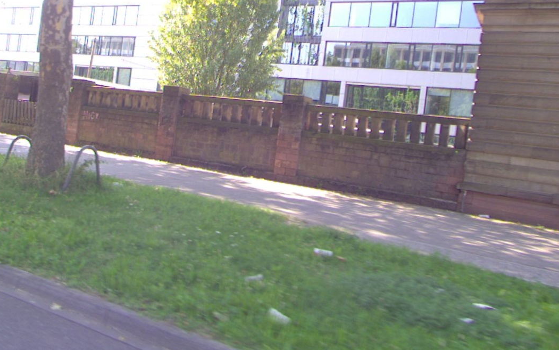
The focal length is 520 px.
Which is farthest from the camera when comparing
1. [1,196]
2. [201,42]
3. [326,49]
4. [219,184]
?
[326,49]

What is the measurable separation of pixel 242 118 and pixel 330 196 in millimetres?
4504

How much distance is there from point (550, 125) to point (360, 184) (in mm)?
4874

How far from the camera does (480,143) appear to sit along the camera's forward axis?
14029 mm

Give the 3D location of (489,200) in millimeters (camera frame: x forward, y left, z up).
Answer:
(13922, -5242, -577)

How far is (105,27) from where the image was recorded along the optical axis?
211 ft

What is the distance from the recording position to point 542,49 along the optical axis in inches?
529

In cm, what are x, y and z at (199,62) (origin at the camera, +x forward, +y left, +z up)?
(3167, 495, 665)

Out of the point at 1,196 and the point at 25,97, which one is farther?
the point at 25,97

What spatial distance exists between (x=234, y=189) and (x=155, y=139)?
679cm

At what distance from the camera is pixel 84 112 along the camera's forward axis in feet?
65.3

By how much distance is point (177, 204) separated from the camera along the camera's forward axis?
870cm

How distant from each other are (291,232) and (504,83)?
8599mm

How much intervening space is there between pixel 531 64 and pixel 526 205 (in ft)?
11.0

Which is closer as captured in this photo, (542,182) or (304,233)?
(304,233)

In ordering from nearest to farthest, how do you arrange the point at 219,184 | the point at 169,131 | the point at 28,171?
the point at 28,171, the point at 219,184, the point at 169,131

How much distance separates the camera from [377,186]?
1515cm

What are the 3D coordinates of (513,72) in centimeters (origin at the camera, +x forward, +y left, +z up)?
(1367, -581, 248)

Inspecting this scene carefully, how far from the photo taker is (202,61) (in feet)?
104

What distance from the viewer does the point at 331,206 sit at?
12.0 metres

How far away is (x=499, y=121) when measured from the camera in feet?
45.3

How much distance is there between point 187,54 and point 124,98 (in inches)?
449

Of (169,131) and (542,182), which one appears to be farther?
(169,131)
